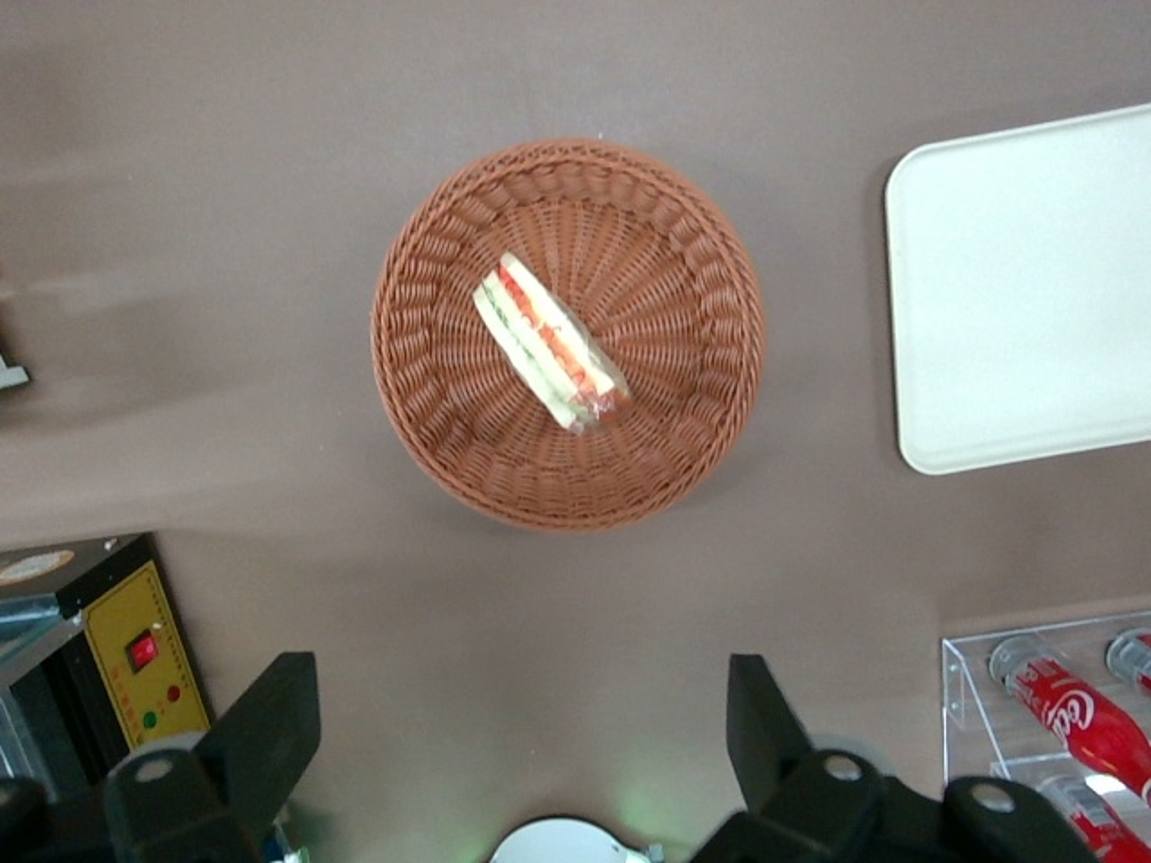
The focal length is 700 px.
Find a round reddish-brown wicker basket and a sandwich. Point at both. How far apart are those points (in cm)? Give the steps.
Round reddish-brown wicker basket: pixel (452, 434), depth ≈ 56.9 cm
Sandwich: pixel (549, 344), depth ≈ 47.9 cm
Difference across the image ≈ 10.3 cm
Depth difference = 56.9 − 47.9 = 9.0 cm
Distance = √(difference across the image² + depth difference²) = √(10.3² + 9.0²) = 13.7 cm
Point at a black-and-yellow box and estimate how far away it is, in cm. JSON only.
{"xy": [135, 657], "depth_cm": 56.6}
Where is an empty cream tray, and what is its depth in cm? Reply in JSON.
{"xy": [1026, 290], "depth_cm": 56.0}
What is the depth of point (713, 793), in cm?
69.4
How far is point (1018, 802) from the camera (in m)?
0.093
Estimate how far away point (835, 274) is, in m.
0.559
